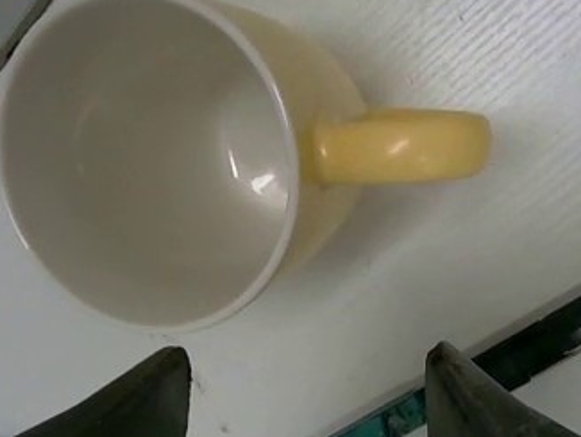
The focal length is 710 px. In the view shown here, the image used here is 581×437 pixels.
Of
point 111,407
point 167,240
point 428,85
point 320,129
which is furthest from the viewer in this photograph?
point 428,85

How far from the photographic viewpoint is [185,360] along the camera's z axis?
0.148 meters

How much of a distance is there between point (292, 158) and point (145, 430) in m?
0.068

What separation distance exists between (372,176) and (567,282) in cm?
11.3

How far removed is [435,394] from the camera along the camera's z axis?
0.437ft

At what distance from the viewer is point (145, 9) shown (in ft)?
0.563

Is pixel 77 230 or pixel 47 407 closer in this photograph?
pixel 77 230

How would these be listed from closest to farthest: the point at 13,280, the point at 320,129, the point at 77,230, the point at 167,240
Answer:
the point at 320,129, the point at 77,230, the point at 167,240, the point at 13,280

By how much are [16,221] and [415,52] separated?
5.50 inches

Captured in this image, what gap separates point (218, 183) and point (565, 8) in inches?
5.16

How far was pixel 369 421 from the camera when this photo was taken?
10.40 inches

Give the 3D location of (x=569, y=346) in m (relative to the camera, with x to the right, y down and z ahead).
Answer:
(0.096, 0.044, 0.235)

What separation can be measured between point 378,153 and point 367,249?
10.7 centimetres

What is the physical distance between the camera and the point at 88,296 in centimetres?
18.0

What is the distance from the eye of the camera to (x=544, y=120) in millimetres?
231

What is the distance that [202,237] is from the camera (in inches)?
9.08

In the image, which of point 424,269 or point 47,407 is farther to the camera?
point 47,407

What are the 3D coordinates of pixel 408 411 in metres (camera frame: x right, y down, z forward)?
(0.044, 0.072, 0.258)

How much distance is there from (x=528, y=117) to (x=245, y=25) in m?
0.115

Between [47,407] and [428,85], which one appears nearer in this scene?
[428,85]

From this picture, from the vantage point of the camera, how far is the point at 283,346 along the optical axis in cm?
27.7

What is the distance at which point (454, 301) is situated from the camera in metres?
0.250

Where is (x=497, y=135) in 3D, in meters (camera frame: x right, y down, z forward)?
(0.070, -0.028, 0.237)
